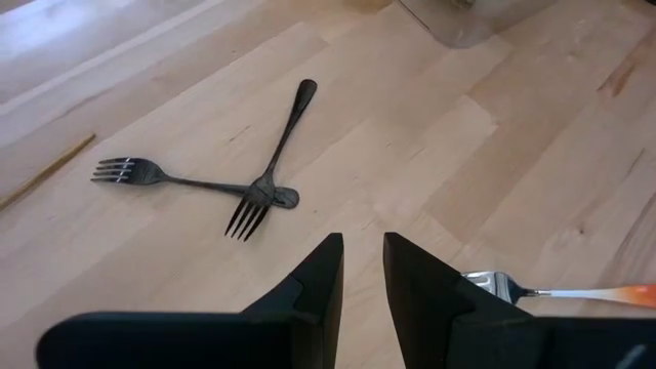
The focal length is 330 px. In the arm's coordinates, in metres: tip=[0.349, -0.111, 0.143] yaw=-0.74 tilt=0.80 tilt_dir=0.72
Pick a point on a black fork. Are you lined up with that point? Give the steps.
Black fork: at (256, 203)
Spot straight below the gripper: (322, 302)
Offset right in the image ≈ -0.055 m
Offset up in the image ≈ 0.077 m
Image right, in the arm's axes = (cos(yaw), sin(yaw)) = (cos(-0.74), sin(-0.74)) = (0.738, -0.674)
Image up, in the arm's axes = (-sin(yaw), cos(yaw)) = (0.674, 0.738)
Move = offset right × image right + offset up × image up = -0.055 × (0.738, -0.674) + 0.077 × (0.674, 0.738) = (0.011, 0.094) m
Goal = tip + move = (0.349, -0.111) + (0.011, 0.094) = (0.360, -0.017) m
Length of the move = √(0.011² + 0.094²) = 0.095 m
Lined up (within 0.02 m)? 0.095 ≥ 0.02, so no
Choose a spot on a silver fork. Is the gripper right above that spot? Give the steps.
Silver fork: at (495, 282)
Spot straight below the gripper: (322, 302)
Offset right in the image ≈ 0.122 m
Offset up in the image ≈ 0.011 m
Image right, in the arm's axes = (cos(yaw), sin(yaw)) = (cos(-0.74), sin(-0.74)) = (0.738, -0.674)
Image up, in the arm's axes = (-sin(yaw), cos(yaw)) = (0.674, 0.738)
Move = offset right × image right + offset up × image up = 0.122 × (0.738, -0.674) + 0.011 × (0.674, 0.738) = (0.097, -0.074) m
Goal = tip + move = (0.349, -0.111) + (0.097, -0.074) = (0.446, -0.185) m
Length of the move = √(0.097² + (-0.074)²) = 0.122 m
Lined up (within 0.02 m)? 0.122 ≥ 0.02, so no
